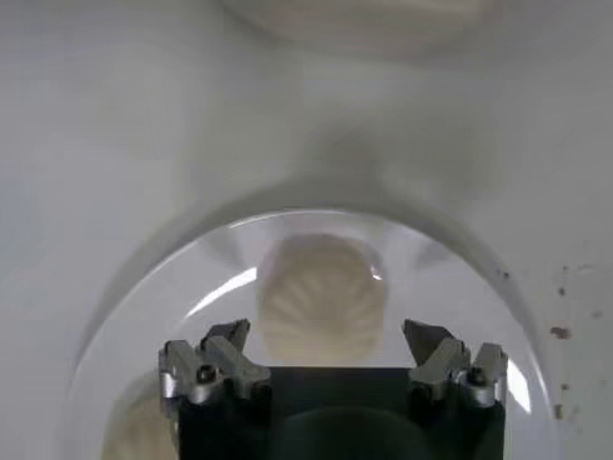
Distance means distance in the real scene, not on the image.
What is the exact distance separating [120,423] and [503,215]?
0.973 feet

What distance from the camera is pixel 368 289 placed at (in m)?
0.276

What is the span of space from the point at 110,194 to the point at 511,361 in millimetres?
298

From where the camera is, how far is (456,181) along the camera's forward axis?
11.65 inches

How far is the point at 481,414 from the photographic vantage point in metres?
0.141

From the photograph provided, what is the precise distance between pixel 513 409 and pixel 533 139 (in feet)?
0.637

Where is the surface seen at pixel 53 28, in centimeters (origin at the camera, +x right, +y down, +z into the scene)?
(-17.4, -13.8, 28.0)

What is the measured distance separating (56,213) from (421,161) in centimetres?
25.5

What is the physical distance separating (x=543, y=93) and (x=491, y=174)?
75 millimetres

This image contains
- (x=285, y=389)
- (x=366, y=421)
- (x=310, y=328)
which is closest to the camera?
(x=366, y=421)

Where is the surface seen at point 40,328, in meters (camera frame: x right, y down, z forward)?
(-0.178, 0.066, 0.272)

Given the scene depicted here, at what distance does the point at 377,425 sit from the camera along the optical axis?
0.129m

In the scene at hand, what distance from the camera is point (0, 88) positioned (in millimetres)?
276

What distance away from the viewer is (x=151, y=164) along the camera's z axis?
0.281 metres

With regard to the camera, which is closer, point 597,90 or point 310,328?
point 310,328

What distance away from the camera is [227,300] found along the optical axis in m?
0.272

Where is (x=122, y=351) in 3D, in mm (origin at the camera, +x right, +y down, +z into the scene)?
(-116, 77, 257)

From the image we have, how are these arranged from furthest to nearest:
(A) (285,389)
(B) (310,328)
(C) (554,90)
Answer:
1. (C) (554,90)
2. (B) (310,328)
3. (A) (285,389)

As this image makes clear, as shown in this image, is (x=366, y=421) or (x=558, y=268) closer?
(x=366, y=421)

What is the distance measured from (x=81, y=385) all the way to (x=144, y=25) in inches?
9.51

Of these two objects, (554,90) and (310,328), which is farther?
(554,90)

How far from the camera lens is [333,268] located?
0.890 feet

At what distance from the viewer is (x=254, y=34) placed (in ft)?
0.949
